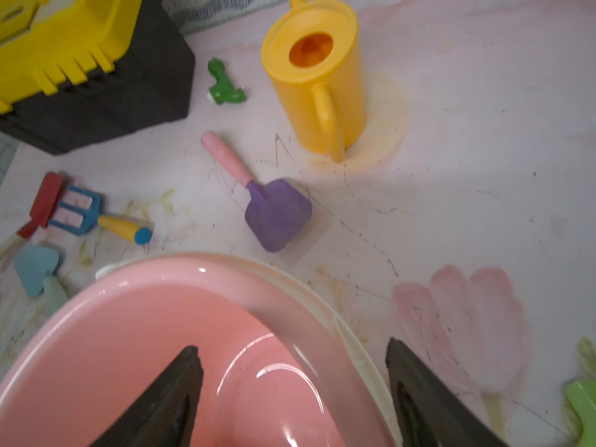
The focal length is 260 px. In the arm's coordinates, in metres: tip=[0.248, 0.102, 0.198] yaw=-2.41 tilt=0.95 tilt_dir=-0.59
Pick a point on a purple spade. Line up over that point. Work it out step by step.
Purple spade: at (278, 211)
Spot straight below the gripper: (353, 350)
Gap right in the image ≈ -0.073 m
Gap up in the image ≈ 0.141 m
Image right, in the arm's axes = (cos(yaw), sin(yaw)) = (cos(-2.41), sin(-2.41)) = (-0.744, -0.668)
Image up, in the arm's axes = (-sin(yaw), cos(yaw)) = (0.668, -0.744)
Move = gap right · image right + gap up · image up = -0.073 · (-0.744, -0.668) + 0.141 · (0.668, -0.744) = (0.148, -0.056) m
Goal = tip + move = (0.248, 0.102) + (0.148, -0.056) = (0.396, 0.046) m
Length of the move = √(0.148² + (-0.056)²) = 0.158 m
Lined up before moving (within 0.02 m)? 0.158 ≥ 0.02, so no
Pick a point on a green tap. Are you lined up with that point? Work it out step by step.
Green tap: at (222, 90)
Spot straight below the gripper: (353, 350)
Gap right in the image ≈ -0.165 m
Gap up in the image ≈ 0.338 m
Image right, in the arm's axes = (cos(yaw), sin(yaw)) = (cos(-2.41), sin(-2.41)) = (-0.744, -0.668)
Image up, in the arm's axes = (-sin(yaw), cos(yaw)) = (0.668, -0.744)
Move = gap right · image right + gap up · image up = -0.165 · (-0.744, -0.668) + 0.338 · (0.668, -0.744) = (0.349, -0.141) m
Goal = tip + move = (0.248, 0.102) + (0.349, -0.141) = (0.597, -0.039) m
Length of the move = √(0.349² + (-0.141)²) = 0.376 m
Lined up (within 0.02 m)? 0.376 ≥ 0.02, so no
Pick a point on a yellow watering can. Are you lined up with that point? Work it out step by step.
Yellow watering can: at (311, 60)
Spot straight below the gripper: (353, 350)
Gap right in the image ≈ -0.003 m
Gap up in the image ≈ 0.231 m
Image right, in the arm's axes = (cos(yaw), sin(yaw)) = (cos(-2.41), sin(-2.41)) = (-0.744, -0.668)
Image up, in the arm's axes = (-sin(yaw), cos(yaw)) = (0.668, -0.744)
Move = gap right · image right + gap up · image up = -0.003 · (-0.744, -0.668) + 0.231 · (0.668, -0.744) = (0.157, -0.170) m
Goal = tip + move = (0.248, 0.102) + (0.157, -0.170) = (0.405, -0.068) m
Length of the move = √(0.157² + (-0.170)²) = 0.231 m
Lined up (within 0.02 m)? 0.231 ≥ 0.02, so no
